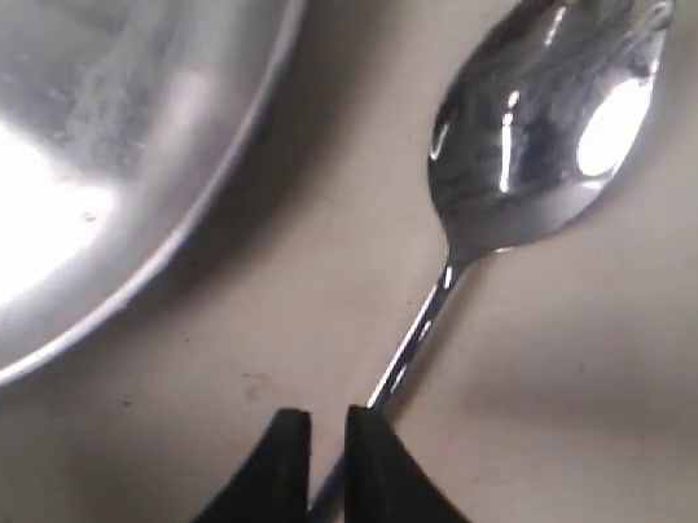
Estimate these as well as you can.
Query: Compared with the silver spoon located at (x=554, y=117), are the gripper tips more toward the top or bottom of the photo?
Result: Bottom
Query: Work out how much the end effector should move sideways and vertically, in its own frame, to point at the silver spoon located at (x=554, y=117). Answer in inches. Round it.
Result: Right 2 in / up 2 in
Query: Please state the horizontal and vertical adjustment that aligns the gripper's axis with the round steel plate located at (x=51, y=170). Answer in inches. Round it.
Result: Left 2 in / up 2 in
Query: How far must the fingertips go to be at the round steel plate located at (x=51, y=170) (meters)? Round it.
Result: 0.09 m
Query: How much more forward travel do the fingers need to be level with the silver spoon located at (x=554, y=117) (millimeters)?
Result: 31 mm
